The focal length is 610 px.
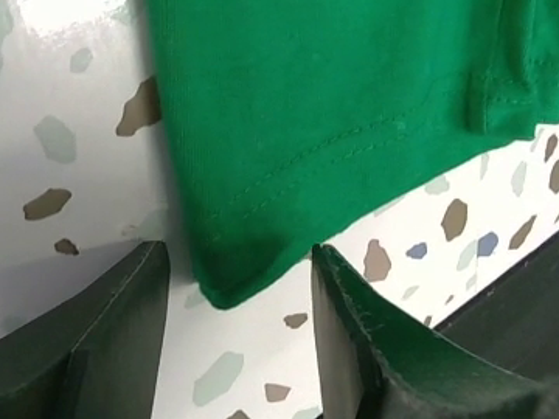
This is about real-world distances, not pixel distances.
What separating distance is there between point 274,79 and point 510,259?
0.172 m

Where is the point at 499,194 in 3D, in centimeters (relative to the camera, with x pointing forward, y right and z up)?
(24.4, 8.8, 0.6)

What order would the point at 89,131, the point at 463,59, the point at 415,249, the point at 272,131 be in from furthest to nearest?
1. the point at 415,249
2. the point at 463,59
3. the point at 272,131
4. the point at 89,131

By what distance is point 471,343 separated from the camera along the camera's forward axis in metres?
0.276

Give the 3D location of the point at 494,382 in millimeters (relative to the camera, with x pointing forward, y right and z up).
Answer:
(71, 24, -20)

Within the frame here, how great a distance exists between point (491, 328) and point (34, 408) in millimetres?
254

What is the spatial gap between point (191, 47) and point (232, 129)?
0.024 metres

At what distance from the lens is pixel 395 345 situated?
0.087 metres

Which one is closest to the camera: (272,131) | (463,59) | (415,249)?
(272,131)

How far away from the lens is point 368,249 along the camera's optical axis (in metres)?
0.205

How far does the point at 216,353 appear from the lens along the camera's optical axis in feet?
0.596

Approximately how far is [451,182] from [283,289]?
76 mm

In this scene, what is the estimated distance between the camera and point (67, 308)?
3.96 inches

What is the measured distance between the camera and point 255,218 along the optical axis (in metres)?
0.159

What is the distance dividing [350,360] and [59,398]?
37 mm

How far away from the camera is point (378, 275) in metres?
0.215

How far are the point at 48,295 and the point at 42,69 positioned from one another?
2.08 inches

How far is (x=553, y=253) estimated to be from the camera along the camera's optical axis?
293 mm

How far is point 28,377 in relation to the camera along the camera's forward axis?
0.072m

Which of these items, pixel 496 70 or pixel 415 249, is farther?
pixel 415 249

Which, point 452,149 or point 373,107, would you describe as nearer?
point 373,107

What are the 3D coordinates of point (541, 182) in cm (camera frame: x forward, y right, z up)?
(26.1, 11.2, 1.2)

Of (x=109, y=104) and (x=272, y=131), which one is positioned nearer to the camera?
(x=109, y=104)
